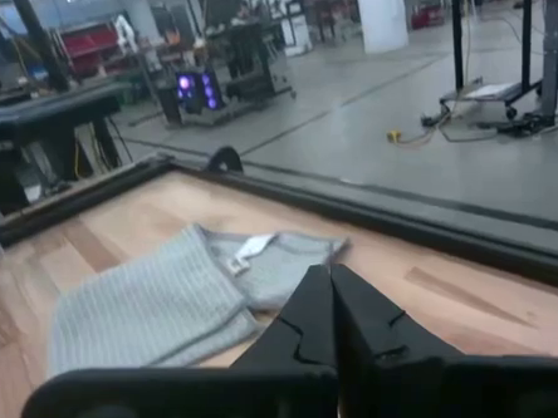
From this vantage point, how far off is pixel (x=333, y=87)?
1: 5.0 m 2: 2.8 m 3: 9.2 m 4: 16.6 m
1
Camera-to-pixel (x=244, y=21) range?
1: 9.2 m 2: 5.0 m
2
Q: distance between pixel (x=120, y=285) and pixel (x=449, y=161)?
1: 10.5 m 2: 5.1 m 3: 2.5 m
3
